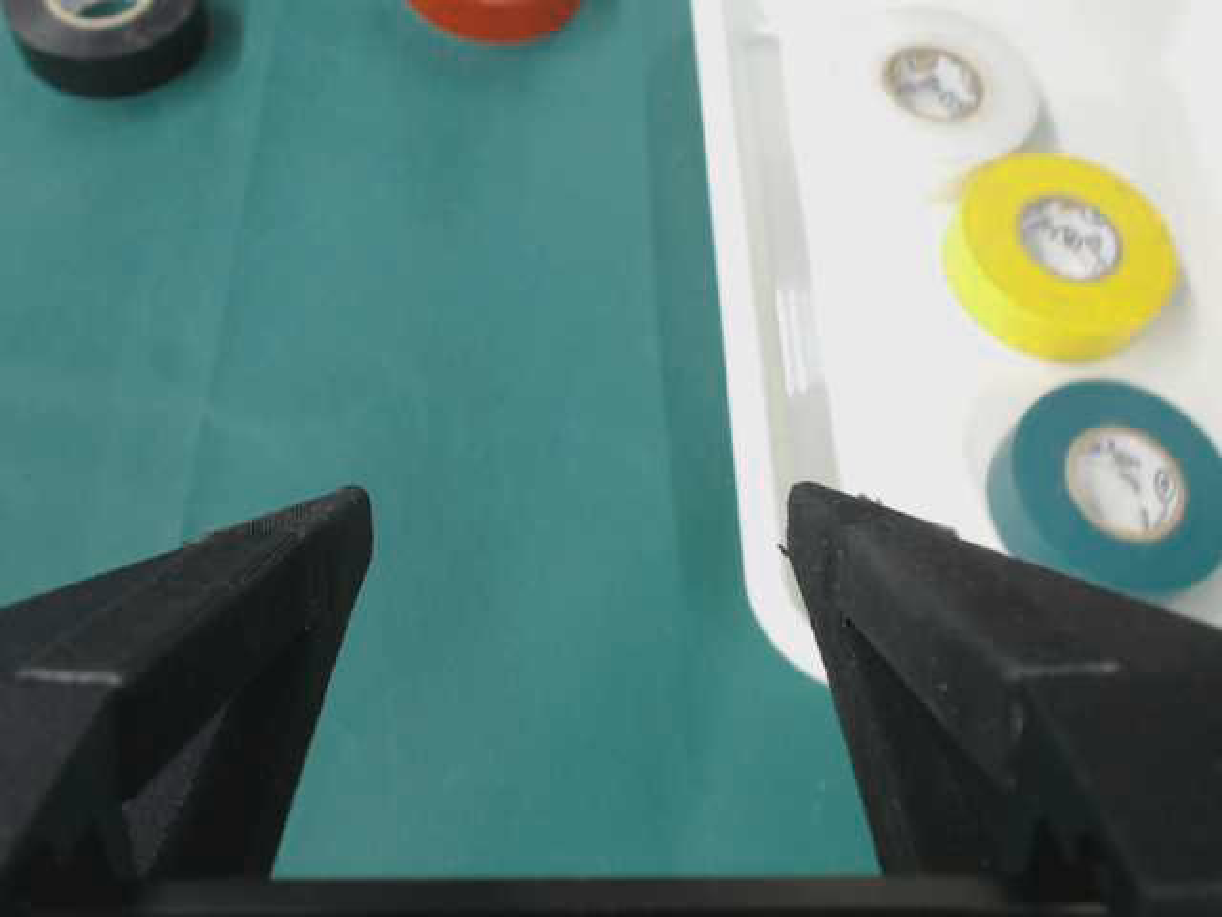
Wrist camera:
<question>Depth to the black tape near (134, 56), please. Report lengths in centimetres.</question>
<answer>Approx. 40.4 centimetres</answer>
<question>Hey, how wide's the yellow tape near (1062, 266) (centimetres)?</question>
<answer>Approx. 7.1 centimetres</answer>
